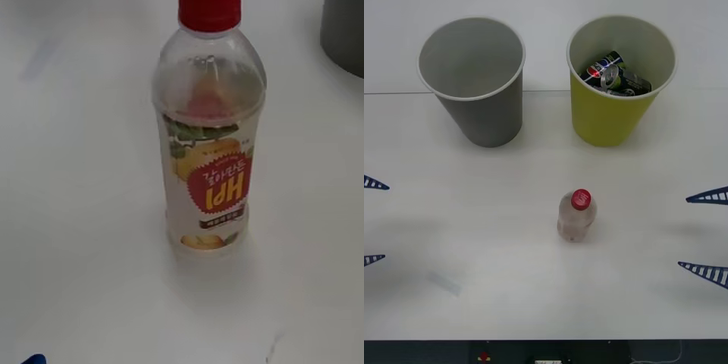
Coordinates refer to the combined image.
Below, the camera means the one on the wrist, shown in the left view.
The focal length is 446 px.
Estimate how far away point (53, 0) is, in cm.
56.7
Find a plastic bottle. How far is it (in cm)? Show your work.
Position in the image: (210, 109)
Edges: (152, 96), (260, 112)
Apparent size = √((260 − 152)² + (112 − 96)²) = 109 px
True size ≈ 6.1 cm
Depth = focal length × true size / apparent size = 446 × 6.1 / 109 = 25.0 cm
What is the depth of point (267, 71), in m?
0.49
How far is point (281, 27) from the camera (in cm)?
54.2
